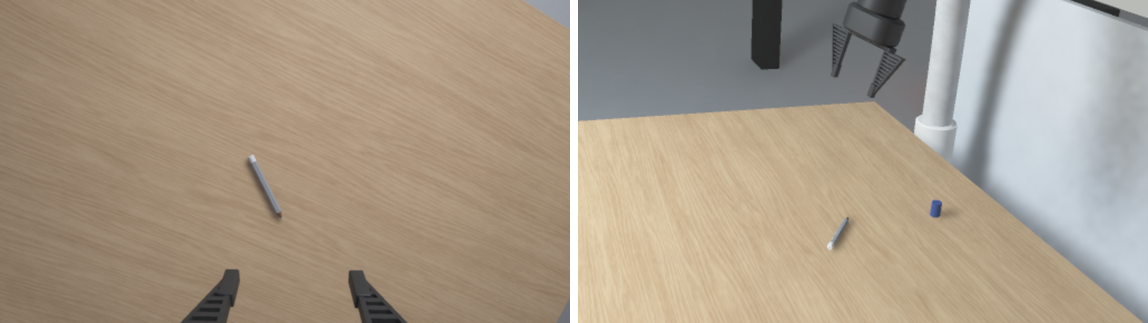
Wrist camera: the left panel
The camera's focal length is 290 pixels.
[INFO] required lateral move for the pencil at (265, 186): left
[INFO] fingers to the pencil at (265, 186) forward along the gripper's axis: 9 inches
